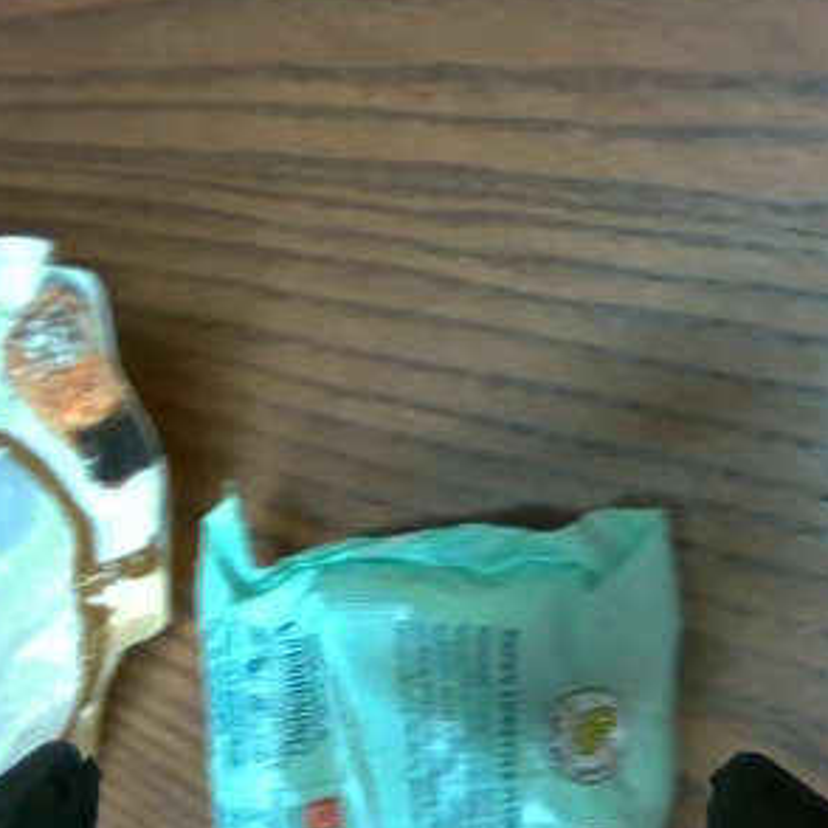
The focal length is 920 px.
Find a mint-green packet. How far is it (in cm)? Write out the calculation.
Pixel: (440, 663)
Edge pixels: (209, 735), (671, 735)
Size in pixels = 671 - 209 = 462 px
Physical size ≈ 6.7 cm
Depth = focal length × physical size / size in pixels = 920 × 6.7 / 462 = 13.3 cm
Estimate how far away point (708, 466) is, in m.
0.146
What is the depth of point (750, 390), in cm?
14.4
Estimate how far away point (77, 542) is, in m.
0.165
